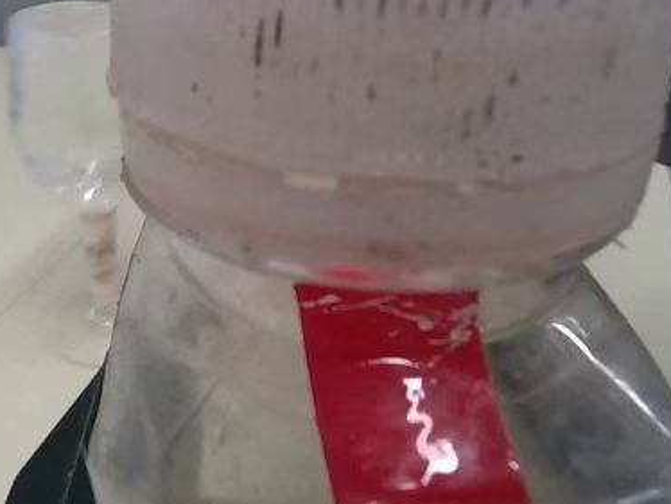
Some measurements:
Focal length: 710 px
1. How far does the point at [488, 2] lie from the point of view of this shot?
5.8 centimeters.
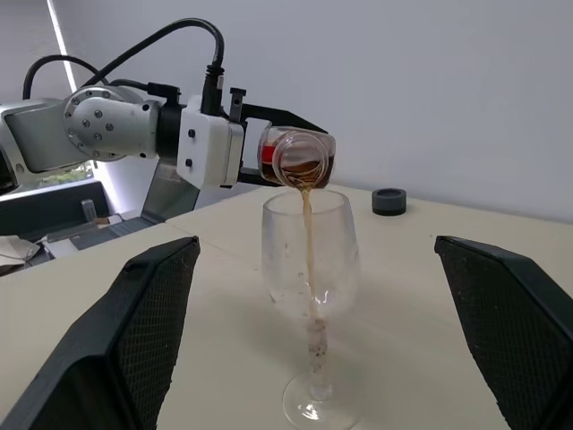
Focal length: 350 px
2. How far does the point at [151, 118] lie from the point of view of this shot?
26.3 centimeters.
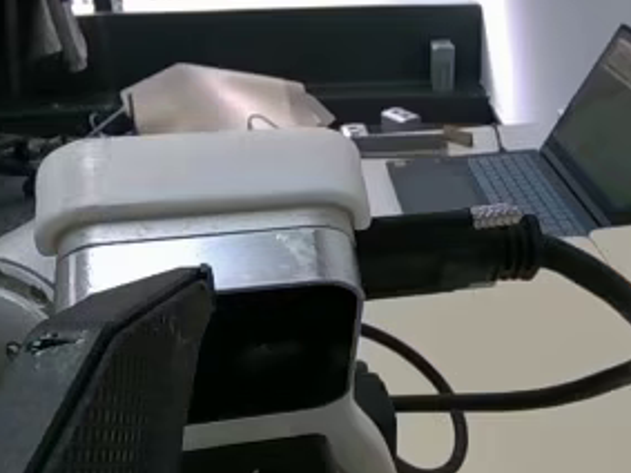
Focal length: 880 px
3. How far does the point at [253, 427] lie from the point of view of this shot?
14.3 centimeters.
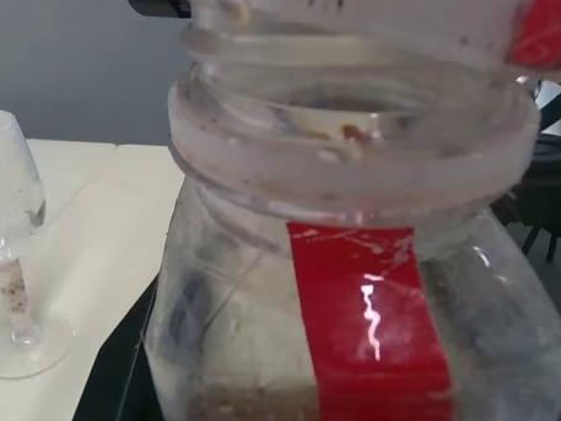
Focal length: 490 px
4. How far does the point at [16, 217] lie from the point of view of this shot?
27.8 centimeters.
